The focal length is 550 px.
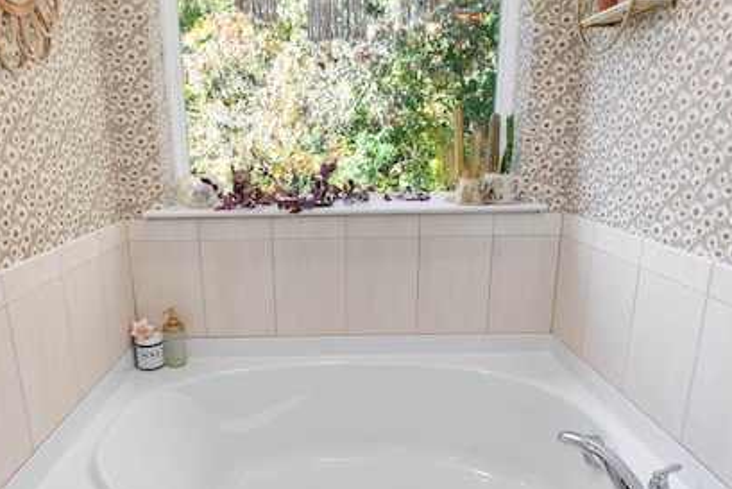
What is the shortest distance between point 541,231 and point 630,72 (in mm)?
556

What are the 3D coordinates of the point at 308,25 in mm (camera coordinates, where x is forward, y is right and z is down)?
(1815, -193, -705)

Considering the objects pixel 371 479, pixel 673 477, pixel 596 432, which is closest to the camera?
pixel 673 477

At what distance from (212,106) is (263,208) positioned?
44 cm

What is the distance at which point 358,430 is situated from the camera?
6.18ft

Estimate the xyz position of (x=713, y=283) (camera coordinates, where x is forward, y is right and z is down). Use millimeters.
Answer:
(1164, 694, 83)

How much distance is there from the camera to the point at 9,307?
1.08 meters

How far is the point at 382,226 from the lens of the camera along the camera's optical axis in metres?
1.81

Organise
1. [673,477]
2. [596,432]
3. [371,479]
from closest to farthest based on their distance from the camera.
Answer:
[673,477], [596,432], [371,479]

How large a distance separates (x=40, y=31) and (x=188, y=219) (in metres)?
0.68

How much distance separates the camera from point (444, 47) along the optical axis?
1.96 meters

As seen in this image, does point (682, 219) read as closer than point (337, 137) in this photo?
Yes

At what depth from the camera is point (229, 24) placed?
1.89 metres

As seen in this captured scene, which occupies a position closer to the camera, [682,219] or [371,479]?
[682,219]

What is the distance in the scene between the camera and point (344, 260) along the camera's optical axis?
6.01 ft

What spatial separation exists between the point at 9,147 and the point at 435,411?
1.47 m

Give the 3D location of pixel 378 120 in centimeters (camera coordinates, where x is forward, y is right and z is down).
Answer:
(198, 4, -43)

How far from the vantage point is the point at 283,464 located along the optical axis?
1807 millimetres

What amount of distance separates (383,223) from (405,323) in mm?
363

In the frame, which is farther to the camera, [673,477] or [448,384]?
[448,384]

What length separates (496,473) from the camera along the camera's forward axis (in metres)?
1.81

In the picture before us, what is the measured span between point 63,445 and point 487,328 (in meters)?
1.36

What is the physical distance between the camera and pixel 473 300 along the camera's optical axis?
6.22 ft
